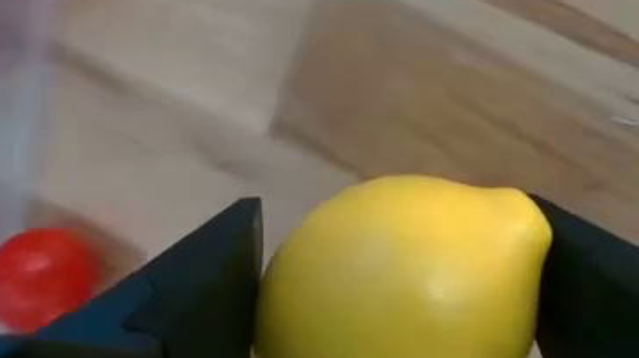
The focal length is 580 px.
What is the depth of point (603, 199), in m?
0.110
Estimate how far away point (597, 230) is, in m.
0.088
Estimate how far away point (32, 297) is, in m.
0.128
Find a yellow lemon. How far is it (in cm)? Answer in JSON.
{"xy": [402, 286], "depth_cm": 8.0}
